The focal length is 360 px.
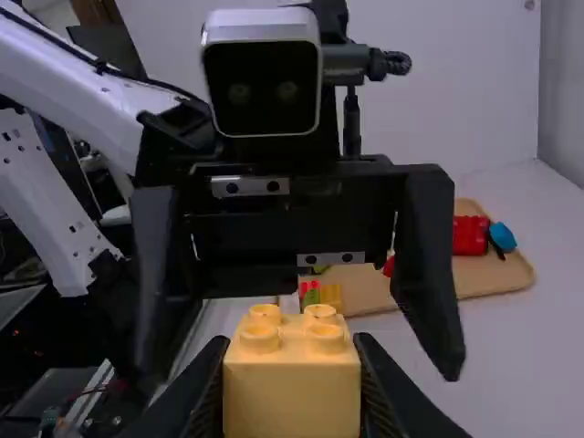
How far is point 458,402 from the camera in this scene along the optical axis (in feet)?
1.220

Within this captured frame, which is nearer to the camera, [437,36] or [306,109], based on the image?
[306,109]

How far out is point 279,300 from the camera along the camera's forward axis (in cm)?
57.6

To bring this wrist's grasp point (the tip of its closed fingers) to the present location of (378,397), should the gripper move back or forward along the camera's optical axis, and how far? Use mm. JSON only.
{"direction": "back", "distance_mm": 26}

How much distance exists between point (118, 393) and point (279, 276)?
38.2cm

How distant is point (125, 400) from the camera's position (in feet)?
1.425

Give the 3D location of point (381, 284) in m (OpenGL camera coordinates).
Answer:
(0.139, -0.096, -0.561)

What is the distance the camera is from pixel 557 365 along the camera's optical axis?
37.7 cm

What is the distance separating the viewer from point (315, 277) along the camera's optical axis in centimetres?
62.4

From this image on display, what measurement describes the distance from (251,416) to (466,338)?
1.413 feet

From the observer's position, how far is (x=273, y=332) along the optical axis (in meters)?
0.086

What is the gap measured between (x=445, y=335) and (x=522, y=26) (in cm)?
78.5

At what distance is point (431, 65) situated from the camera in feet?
2.336

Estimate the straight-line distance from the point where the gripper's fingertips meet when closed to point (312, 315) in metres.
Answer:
0.012

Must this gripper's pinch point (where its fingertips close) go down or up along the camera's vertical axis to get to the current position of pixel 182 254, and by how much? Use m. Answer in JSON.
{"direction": "up", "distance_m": 0.021}

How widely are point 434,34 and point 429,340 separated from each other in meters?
0.728

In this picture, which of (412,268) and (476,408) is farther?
(476,408)

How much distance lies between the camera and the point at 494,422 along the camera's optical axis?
0.346 metres

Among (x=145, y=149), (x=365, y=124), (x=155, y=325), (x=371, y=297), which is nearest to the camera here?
(x=155, y=325)

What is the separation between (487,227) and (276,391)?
58.0 centimetres

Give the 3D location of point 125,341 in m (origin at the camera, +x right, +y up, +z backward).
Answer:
(-0.200, -0.141, -0.424)

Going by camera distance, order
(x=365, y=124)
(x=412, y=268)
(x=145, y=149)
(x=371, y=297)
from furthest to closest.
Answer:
(x=365, y=124)
(x=371, y=297)
(x=145, y=149)
(x=412, y=268)

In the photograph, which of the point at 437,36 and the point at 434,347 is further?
the point at 437,36

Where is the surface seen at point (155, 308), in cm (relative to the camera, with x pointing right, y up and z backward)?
(-4.6, -2.9, -12.0)

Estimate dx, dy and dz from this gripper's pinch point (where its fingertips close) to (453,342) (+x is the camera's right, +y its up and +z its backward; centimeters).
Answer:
(4.9, -0.2, -1.5)

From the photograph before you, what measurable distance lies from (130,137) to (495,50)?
28.50 inches

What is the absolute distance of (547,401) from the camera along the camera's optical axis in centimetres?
35.0
